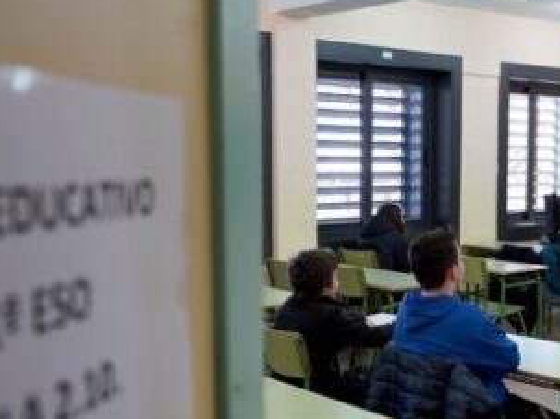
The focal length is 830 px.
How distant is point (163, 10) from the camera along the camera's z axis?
61cm

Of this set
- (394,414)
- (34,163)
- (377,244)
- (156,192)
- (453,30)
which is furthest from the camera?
(453,30)

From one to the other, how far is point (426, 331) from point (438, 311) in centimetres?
8

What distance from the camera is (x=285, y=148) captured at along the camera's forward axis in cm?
612

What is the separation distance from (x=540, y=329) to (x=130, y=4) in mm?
5989

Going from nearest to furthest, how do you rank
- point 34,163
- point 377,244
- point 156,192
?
point 34,163
point 156,192
point 377,244

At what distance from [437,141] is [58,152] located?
685 centimetres

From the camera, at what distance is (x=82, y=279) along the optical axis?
1.70ft

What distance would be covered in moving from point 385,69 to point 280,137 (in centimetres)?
136

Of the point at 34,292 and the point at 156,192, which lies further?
the point at 156,192

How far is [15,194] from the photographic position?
1.53 ft

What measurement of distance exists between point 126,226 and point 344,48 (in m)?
6.06

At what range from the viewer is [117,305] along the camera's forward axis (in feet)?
1.81

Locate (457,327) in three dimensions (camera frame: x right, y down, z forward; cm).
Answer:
(59, 39, 269)

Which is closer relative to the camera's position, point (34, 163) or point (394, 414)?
point (34, 163)

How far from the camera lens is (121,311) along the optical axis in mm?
554

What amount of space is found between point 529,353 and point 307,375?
863mm

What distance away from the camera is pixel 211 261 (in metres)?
0.65

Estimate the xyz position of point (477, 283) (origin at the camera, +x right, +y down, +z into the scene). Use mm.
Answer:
(1393, 521, 5715)

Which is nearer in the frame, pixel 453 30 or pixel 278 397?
pixel 278 397

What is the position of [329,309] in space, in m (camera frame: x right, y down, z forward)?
(0.20, 0.39, 3.27)

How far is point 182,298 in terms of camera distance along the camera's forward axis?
0.62 metres

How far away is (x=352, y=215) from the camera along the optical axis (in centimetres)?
673
